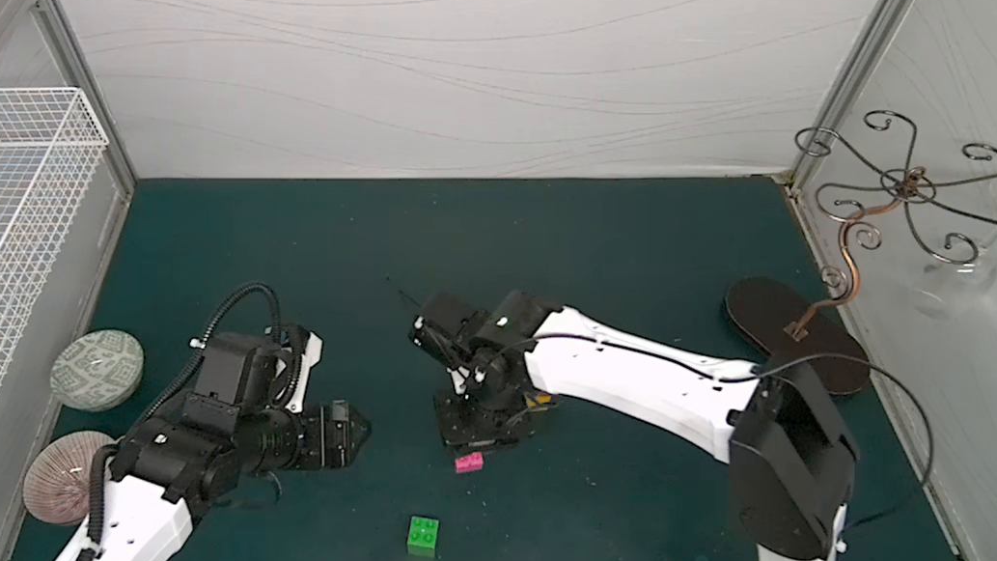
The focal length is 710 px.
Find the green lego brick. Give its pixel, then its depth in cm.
(422, 535), 81.9 cm
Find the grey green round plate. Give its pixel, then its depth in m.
(99, 370), 0.981 m
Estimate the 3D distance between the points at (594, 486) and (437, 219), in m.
0.49
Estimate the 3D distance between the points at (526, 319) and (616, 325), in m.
0.08
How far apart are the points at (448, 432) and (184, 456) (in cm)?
29.6
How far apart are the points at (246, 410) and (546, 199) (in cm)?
72.6
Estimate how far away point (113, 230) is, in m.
1.22
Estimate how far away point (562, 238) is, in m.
1.17
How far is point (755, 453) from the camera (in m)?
0.47
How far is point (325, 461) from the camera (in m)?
0.69
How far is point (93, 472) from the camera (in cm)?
52.2
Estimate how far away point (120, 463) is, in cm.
53.7
